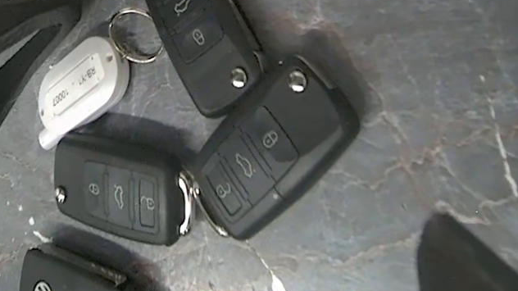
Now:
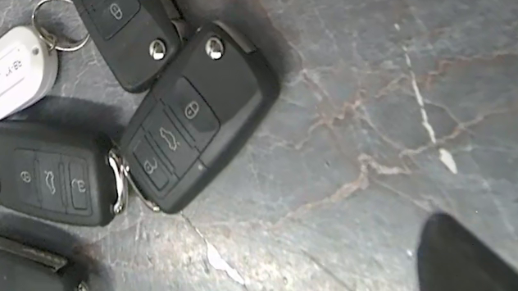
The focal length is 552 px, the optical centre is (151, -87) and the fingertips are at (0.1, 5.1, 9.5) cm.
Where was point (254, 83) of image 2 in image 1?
[335, 118]
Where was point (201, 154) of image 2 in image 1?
[277, 183]
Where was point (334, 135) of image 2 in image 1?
[412, 179]
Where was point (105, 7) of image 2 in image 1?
[187, 32]
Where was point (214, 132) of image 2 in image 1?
[292, 163]
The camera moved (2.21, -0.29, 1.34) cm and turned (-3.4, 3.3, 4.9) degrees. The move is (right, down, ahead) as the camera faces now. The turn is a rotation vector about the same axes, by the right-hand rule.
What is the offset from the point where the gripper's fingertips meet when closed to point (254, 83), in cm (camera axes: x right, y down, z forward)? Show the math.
Match in image 1: (335, 118)
Lens distortion: small
Without the rotation = (335, 118) rotated by (3.4, -3.3, -4.9) degrees = (312, 64)
Parallax in x = 312 - 254 = 58 px
Pixels from centre = 312 - 151 = 161 px
Depth = (focal length · move right - pixels from centre · move ahead) / parallax = (552 · 2.21 - 161 · 1.34) / 58 = (1219.92 - 215.74) / 58 = 1004.18 / 58 = 17.3 cm
Right of the camera ≈ 3.2 cm
Down from the camera ≈ 4.9 cm
From the fingertips = (right, down, depth) - fingertips = (3.2, 4.9, 17.3) - (0.1, 5.1, 9.5) = (3.1, -0.2, 7.8) cm
Is that point where the fingertips would close? no
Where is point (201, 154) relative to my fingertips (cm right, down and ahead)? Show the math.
Match in image 1: (277, 183)
Lens distortion: small
Without the rotation = (277, 183) rotated by (3.4, -3.3, -4.9) degrees = (261, 131)
Parallax in x = 261 - 201 = 60 px
Pixels from centre = 261 - 151 = 110 px
Depth = (focal length · move right - pixels from centre · move ahead) / parallax = (552 · 2.21 - 110 · 1.34) / 60 = (1219.92 - 147.4) / 60 = 1072.52 / 60 = 17.9 cm
Right of the camera ≈ 1.6 cm
Down from the camera ≈ 7.3 cm
From the fingertips = (right, down, depth) - fingertips = (1.6, 7.3, 17.9) - (0.1, 5.1, 9.5) = (1.5, 2.2, 8.4) cm
Is that point where the fingertips would close? no
